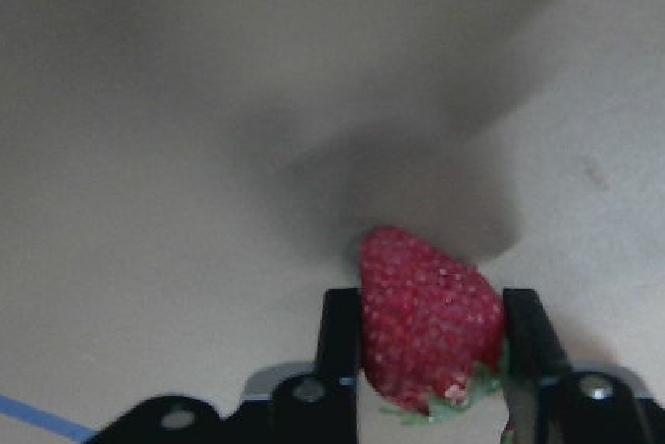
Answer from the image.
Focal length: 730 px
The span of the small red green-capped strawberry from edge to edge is 2.8 centimetres.
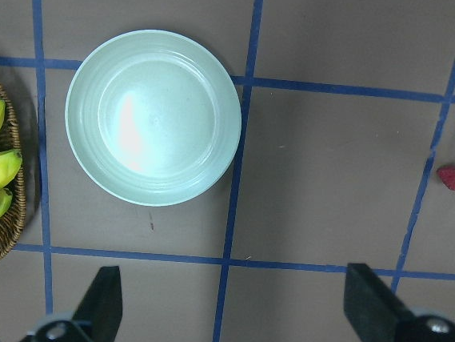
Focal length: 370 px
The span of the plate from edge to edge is 19.7 centimetres.
